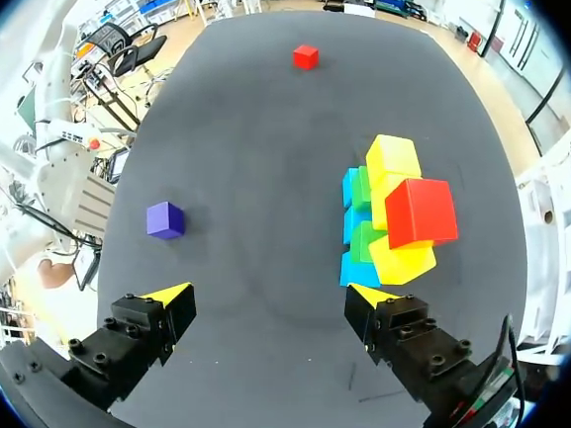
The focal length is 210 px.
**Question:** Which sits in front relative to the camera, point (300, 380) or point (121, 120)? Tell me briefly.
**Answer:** Between point (121, 120) and point (300, 380), the nearer to the camera turns out to be point (300, 380).

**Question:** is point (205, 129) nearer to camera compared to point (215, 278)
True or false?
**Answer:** False

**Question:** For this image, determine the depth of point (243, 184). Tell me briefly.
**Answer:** Measured from the camera, point (243, 184) is 22.1 cm away.

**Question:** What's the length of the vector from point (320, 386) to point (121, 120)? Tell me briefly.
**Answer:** The straight-line distance between point (320, 386) and point (121, 120) is 189.8 cm.

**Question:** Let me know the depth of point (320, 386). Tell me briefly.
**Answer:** Point (320, 386) lies at roughly 15.3 cm from the camera.

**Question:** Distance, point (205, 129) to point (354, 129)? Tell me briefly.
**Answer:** Measured in 3D, the distance from point (205, 129) to point (354, 129) is 19.3 cm.

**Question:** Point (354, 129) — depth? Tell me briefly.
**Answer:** Relative to the camera, point (354, 129) sits at a depth of 23.2 cm.

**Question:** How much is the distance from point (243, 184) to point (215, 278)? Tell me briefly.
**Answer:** distance from point (243, 184) to point (215, 278) is roughly 10.3 cm

